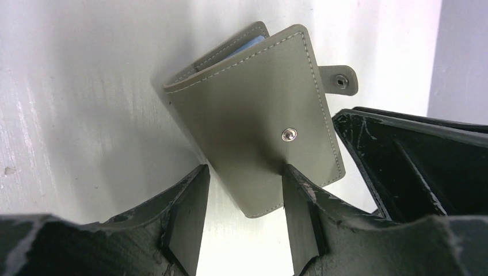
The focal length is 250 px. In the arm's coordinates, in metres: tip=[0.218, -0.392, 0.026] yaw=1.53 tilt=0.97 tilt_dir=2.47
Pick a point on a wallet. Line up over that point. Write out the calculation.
Wallet: pixel (246, 95)
Going straight down, the gripper lands at: (244, 169)
Offset right in the picture ≈ -0.013 m
Offset up in the picture ≈ 0.044 m
Picture right, in the arm's axes = (cos(yaw), sin(yaw)) = (cos(1.53), sin(1.53)) = (0.041, 0.999)
Picture up, in the arm's axes = (-sin(yaw), cos(yaw)) = (-0.999, 0.041)
Move = offset right × picture right + offset up × picture up = -0.013 × (0.041, 0.999) + 0.044 × (-0.999, 0.041) = (-0.044, -0.011) m
Target = tip + move = (0.218, -0.392) + (-0.044, -0.011) = (0.174, -0.403) m
Distance to move = √((-0.044)² + (-0.011)²) = 0.045 m
Lined up before the move (within 0.02 m)? 0.045 ≥ 0.02, so no
